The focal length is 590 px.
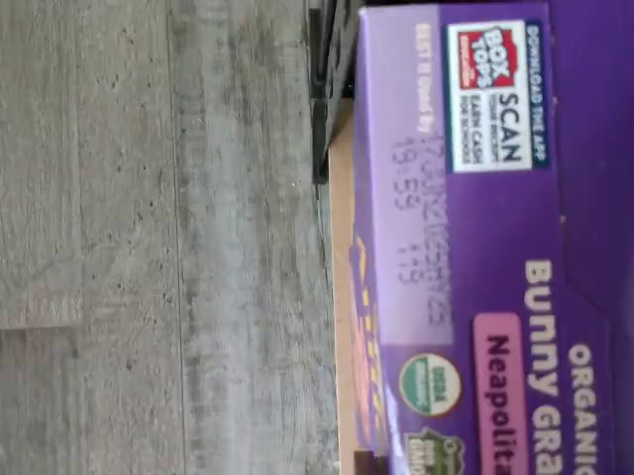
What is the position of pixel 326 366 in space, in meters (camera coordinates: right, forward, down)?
(0.001, 0.368, 0.073)

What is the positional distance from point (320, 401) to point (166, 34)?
9.66 inches

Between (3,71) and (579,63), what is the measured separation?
0.361 m

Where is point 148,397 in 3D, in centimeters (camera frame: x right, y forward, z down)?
(-10.6, 35.8, 8.9)

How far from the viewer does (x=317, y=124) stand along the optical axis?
0.361 metres

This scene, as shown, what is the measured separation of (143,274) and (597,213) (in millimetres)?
305

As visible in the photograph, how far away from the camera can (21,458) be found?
351 millimetres

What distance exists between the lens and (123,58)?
36.9 cm

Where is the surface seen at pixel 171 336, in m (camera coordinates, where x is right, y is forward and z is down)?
(-0.093, 0.362, 0.054)

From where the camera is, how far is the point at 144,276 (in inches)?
14.27

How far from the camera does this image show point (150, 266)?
363 millimetres

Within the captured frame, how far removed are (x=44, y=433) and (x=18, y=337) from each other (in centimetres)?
5.8

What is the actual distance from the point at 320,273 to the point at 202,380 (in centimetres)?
9.6

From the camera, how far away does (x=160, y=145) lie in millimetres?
368

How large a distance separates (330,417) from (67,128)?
0.779 ft

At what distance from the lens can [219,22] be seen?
37.5 centimetres

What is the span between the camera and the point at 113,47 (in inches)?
14.52

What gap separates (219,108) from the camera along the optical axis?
1.220ft
